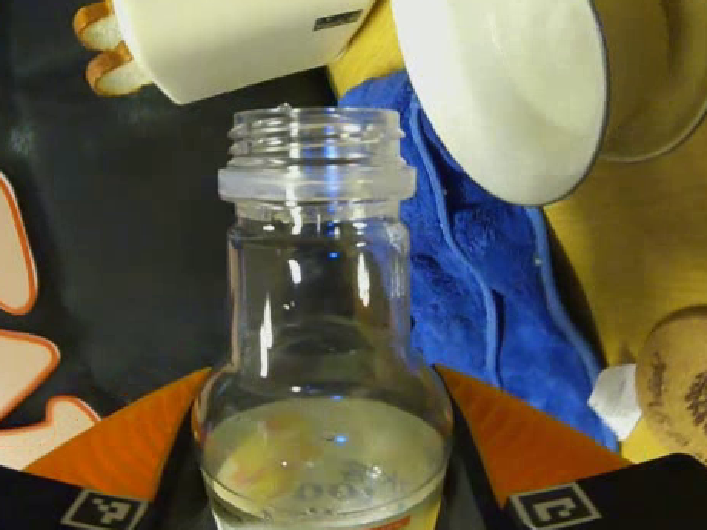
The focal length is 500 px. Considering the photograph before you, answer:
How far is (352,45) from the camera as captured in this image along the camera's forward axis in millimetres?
364

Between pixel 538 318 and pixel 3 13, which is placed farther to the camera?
pixel 3 13

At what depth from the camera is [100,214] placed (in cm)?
39.1

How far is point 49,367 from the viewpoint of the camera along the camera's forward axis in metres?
0.377

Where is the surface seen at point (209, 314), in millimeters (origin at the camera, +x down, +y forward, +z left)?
(53, 426, 126)

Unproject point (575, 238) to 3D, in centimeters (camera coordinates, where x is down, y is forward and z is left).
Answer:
(-1.0, 21.1, -10.2)

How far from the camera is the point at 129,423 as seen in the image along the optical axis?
10.4 cm

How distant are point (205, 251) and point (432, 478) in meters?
0.361

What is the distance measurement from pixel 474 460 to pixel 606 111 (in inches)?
3.23

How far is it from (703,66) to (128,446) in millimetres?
166

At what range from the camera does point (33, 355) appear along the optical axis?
371 millimetres

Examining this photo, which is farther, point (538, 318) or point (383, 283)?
point (538, 318)

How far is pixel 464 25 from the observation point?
11.9cm

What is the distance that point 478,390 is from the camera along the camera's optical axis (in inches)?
4.97

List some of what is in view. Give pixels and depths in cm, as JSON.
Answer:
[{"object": "bottle", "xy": [325, 378], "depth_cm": 9.4}]

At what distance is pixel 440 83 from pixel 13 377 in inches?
17.59

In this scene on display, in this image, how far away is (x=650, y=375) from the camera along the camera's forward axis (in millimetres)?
188

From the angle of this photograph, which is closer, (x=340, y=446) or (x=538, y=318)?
(x=340, y=446)
